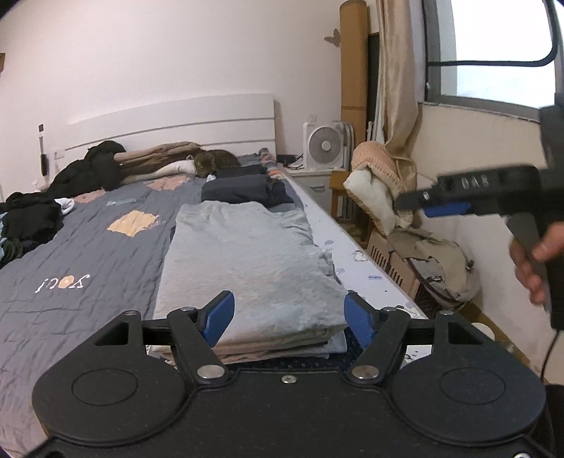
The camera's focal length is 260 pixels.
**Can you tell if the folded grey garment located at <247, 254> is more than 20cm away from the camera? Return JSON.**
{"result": true}

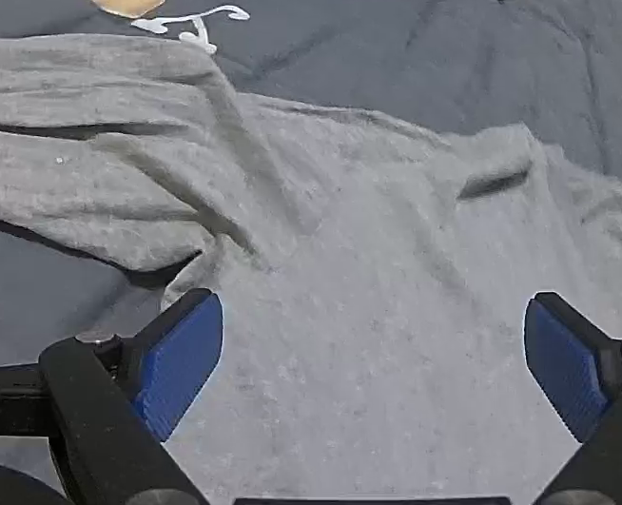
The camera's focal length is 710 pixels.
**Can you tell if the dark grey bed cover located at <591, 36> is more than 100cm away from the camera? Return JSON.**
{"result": false}

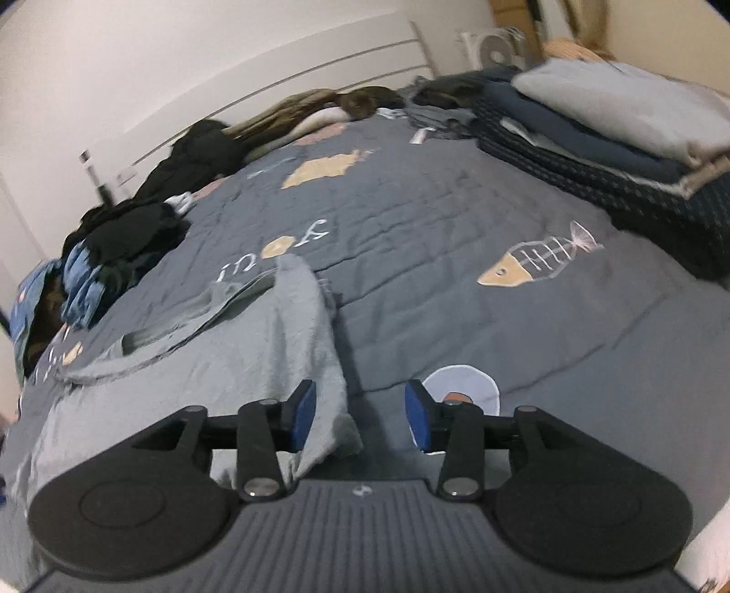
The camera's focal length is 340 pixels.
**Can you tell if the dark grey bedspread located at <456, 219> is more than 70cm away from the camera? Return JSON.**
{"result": false}

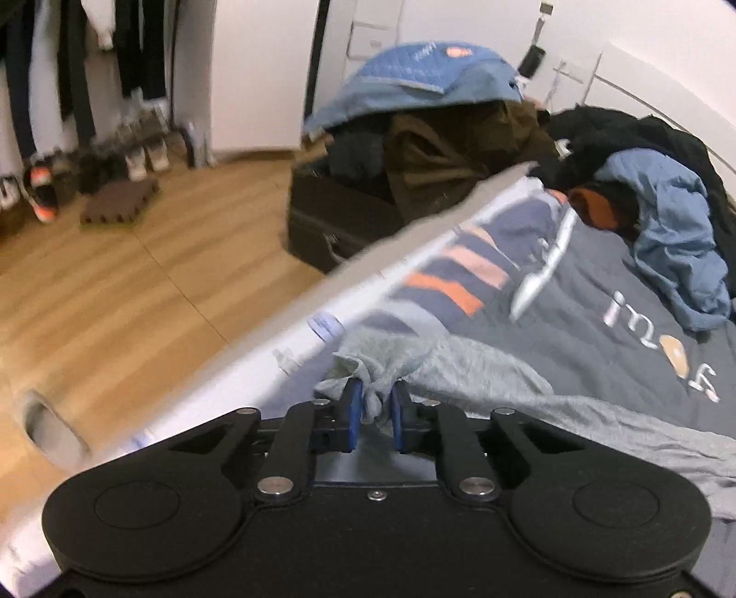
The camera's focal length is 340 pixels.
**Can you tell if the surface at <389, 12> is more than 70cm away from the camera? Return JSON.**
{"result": true}

